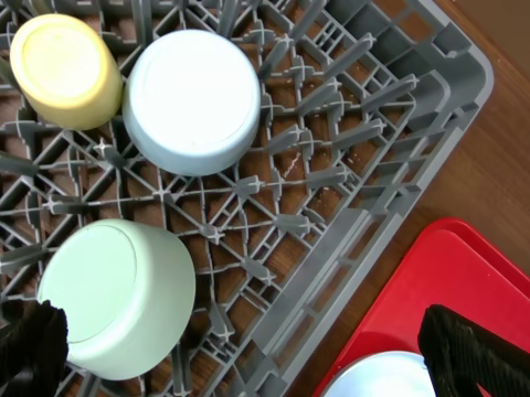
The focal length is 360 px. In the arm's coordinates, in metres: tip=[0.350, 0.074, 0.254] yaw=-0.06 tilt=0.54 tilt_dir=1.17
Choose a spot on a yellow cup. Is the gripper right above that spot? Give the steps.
Yellow cup: at (64, 67)
Going straight down, the gripper lands at: (193, 255)
Gap right in the image ≈ -0.084 m
Gap up in the image ≈ 0.120 m
Image right, in the arm's axes = (cos(yaw), sin(yaw)) = (cos(-0.06), sin(-0.06)) = (0.998, -0.060)
Image up, in the arm's axes = (-sin(yaw), cos(yaw)) = (0.060, 0.998)
Move = gap right * image right + gap up * image up = -0.084 * (0.998, -0.060) + 0.120 * (0.060, 0.998) = (-0.077, 0.125) m
New position = tip + move = (0.350, 0.074) + (-0.077, 0.125) = (0.273, 0.199) m
Distance to move = sqrt((-0.077)^2 + 0.125^2) = 0.147 m
Lined up (within 0.02 m)? 0.147 >= 0.02, so no
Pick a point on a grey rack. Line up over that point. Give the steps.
Grey rack: at (377, 75)
Going straight down, the gripper lands at: (193, 255)
Gap right in the image ≈ 0.199 m
Gap up in the image ≈ 0.185 m
Image right, in the arm's axes = (cos(yaw), sin(yaw)) = (cos(-0.06), sin(-0.06)) = (0.998, -0.060)
Image up, in the arm's axes = (-sin(yaw), cos(yaw)) = (0.060, 0.998)
Move = gap right * image right + gap up * image up = 0.199 * (0.998, -0.060) + 0.185 * (0.060, 0.998) = (0.210, 0.173) m
New position = tip + move = (0.350, 0.074) + (0.210, 0.173) = (0.560, 0.247) m
Distance to move = sqrt(0.210^2 + 0.173^2) = 0.272 m
Lined up to begin with (within 0.02 m)? 0.272 >= 0.02, so no
